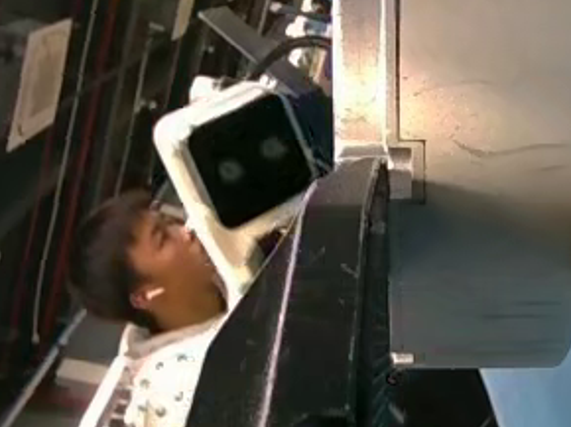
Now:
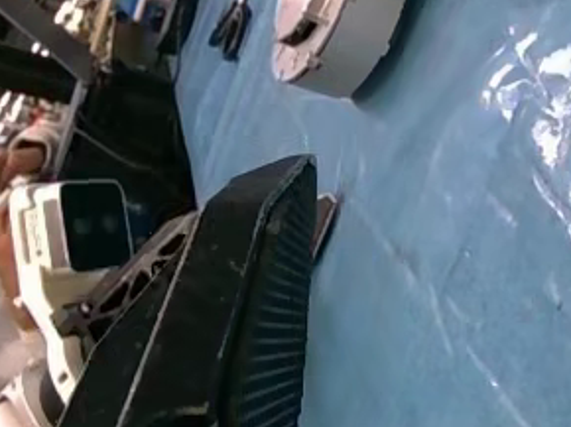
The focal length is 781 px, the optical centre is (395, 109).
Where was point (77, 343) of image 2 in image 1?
hidden
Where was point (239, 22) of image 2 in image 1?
hidden
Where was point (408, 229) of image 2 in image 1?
out of view
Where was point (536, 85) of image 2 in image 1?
out of view
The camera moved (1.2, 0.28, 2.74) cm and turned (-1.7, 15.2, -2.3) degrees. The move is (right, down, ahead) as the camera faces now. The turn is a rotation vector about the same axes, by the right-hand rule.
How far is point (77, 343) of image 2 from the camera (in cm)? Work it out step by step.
In image 1: hidden, so can't triangulate
Depth ≈ 30.7 cm
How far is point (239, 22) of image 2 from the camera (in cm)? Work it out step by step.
In image 1: hidden, so can't triangulate
Depth ≈ 69.1 cm
